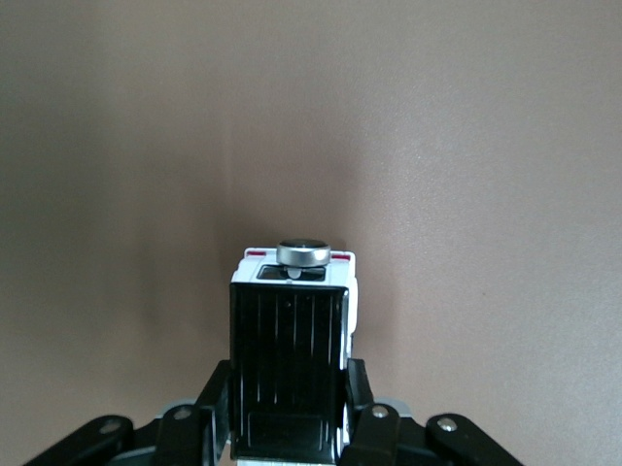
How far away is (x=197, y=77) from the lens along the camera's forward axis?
16.2 cm

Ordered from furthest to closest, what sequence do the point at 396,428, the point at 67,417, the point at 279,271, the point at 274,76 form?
the point at 67,417, the point at 274,76, the point at 279,271, the point at 396,428

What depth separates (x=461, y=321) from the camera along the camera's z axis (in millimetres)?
172

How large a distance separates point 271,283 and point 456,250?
88 mm

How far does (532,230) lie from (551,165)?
0.029 meters

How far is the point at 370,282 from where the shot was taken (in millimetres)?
171

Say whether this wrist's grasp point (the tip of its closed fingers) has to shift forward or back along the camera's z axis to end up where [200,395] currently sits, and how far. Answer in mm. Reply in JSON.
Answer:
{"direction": "back", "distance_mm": 34}

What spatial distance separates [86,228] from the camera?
6.92 inches

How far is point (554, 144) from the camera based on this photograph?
0.157 m

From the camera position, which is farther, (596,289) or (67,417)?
(67,417)

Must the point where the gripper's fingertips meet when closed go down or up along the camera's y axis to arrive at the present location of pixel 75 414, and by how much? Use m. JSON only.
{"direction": "down", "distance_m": 0.029}

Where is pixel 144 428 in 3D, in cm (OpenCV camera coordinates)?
(-5.3, 6.0, 11.6)

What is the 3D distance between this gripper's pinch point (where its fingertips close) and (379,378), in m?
0.044

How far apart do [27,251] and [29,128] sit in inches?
2.29

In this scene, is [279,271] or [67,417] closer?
[279,271]

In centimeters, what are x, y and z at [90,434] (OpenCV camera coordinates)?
(-6.2, 5.5, 10.4)

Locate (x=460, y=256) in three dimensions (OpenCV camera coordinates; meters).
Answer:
(0.065, 0.009, 0.167)

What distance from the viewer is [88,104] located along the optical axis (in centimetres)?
16.7

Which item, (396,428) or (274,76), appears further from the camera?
(274,76)

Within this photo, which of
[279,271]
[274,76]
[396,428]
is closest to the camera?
[396,428]

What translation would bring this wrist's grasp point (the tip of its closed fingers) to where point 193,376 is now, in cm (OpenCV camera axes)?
(-4.9, 0.6, 1.9)

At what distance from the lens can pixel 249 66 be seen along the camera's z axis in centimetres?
16.0

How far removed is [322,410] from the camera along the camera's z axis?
0.418ft

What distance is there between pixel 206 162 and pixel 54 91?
75 mm

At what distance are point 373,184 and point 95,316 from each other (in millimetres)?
148

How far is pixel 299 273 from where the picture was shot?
13.2 centimetres

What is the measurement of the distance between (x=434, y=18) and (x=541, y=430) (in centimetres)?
19.2
